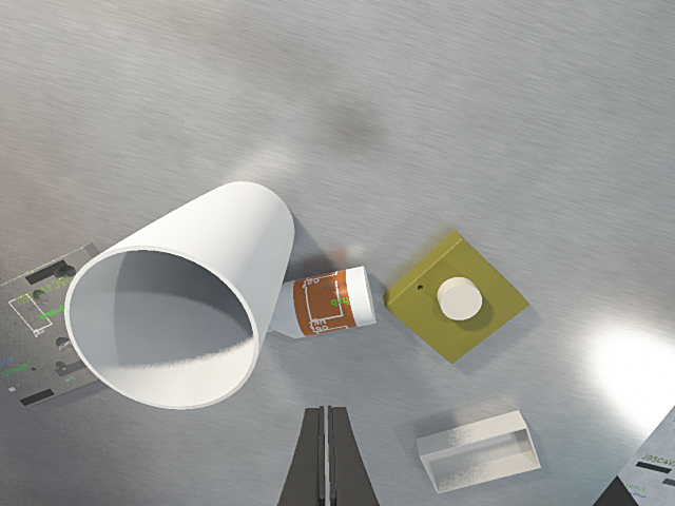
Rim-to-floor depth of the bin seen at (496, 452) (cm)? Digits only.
2.0
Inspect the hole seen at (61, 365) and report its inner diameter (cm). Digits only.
1.1
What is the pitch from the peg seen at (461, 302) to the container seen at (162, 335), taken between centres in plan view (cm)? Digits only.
18.8
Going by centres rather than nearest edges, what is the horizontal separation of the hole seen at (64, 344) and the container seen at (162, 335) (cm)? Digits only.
22.0
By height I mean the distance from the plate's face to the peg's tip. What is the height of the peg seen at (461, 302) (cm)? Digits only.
1.4
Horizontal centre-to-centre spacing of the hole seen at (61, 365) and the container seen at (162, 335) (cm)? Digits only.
24.4
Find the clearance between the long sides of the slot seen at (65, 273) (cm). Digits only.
1.2
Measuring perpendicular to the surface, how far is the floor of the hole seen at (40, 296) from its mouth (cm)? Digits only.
0.4
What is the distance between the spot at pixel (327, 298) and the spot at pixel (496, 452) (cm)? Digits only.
28.5
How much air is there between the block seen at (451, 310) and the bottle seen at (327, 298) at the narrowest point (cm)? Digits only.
1.0
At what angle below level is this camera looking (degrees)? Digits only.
68
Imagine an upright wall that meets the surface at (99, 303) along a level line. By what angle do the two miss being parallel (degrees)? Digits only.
0
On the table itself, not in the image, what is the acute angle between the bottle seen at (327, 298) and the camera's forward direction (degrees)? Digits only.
71
